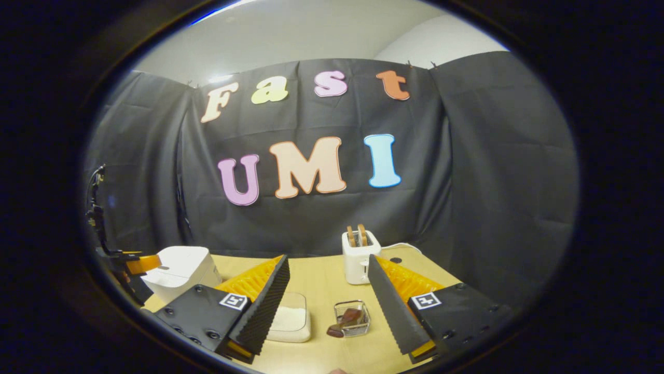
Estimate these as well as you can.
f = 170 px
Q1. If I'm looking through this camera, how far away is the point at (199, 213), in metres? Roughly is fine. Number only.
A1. 0.80

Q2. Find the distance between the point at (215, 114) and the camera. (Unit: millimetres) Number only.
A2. 786

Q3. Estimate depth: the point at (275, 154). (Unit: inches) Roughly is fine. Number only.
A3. 32

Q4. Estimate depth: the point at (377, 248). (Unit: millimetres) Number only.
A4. 502

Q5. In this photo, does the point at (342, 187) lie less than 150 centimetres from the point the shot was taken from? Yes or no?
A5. yes

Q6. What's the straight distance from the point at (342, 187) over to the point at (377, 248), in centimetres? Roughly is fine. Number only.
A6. 41

